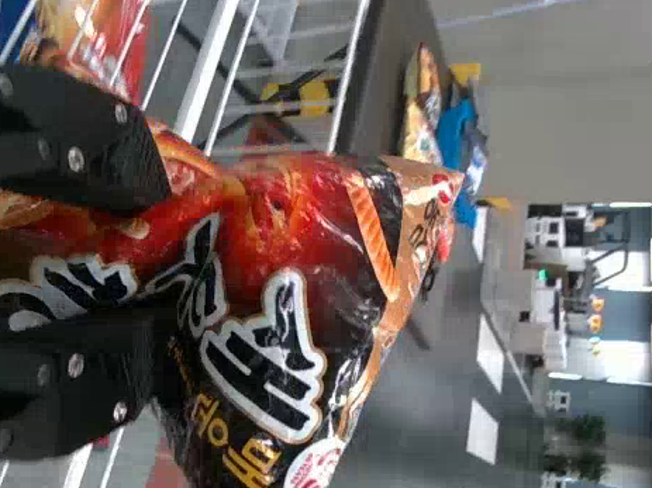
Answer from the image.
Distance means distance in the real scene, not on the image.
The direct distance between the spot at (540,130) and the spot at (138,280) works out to 2.0 m.
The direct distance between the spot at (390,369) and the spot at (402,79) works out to 2.5 m.
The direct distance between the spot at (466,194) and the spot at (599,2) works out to 0.7 m.
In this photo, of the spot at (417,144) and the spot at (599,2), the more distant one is the spot at (599,2).
